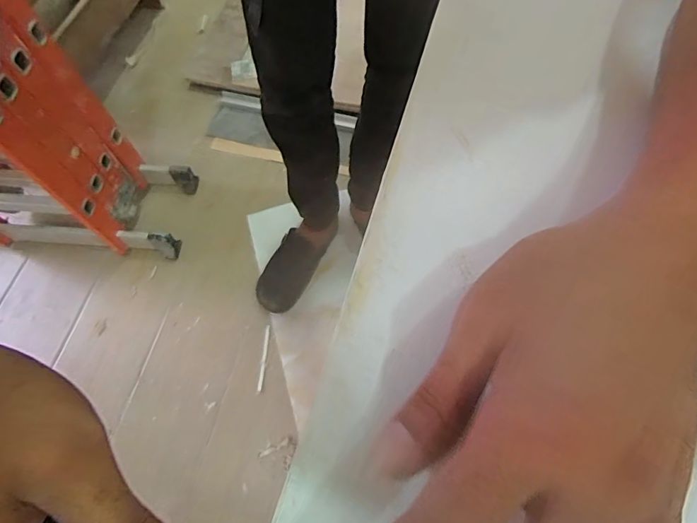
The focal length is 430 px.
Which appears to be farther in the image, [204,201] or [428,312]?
[204,201]

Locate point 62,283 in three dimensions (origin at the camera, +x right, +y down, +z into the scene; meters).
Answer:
(-0.685, 0.053, 1.031)

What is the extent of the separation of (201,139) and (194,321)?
0.580 metres

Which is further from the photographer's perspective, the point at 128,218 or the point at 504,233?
the point at 128,218

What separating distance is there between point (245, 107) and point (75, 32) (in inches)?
18.74

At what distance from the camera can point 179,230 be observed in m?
1.150

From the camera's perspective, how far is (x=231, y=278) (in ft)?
3.547

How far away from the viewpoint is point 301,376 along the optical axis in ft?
3.135

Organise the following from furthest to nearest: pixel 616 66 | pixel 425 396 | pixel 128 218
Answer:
pixel 128 218 > pixel 616 66 > pixel 425 396

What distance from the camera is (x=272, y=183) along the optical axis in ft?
4.007

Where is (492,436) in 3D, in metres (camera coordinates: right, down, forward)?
(0.043, 0.052, 0.128)

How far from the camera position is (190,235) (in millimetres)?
1148

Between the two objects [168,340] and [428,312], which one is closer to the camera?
[428,312]

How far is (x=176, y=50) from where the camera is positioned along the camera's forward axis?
162.9 cm

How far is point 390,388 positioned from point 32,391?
0.124 m

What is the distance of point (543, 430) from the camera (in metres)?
0.128

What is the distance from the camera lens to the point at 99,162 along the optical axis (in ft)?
3.201

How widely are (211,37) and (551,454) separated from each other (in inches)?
65.20

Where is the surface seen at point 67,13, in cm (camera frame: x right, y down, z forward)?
(-73.6, -65.0, 112.6)

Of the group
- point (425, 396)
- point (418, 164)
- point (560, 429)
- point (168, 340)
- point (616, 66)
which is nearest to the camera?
point (560, 429)

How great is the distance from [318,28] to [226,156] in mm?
693

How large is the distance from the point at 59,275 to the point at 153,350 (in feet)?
0.978

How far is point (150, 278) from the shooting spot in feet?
3.568
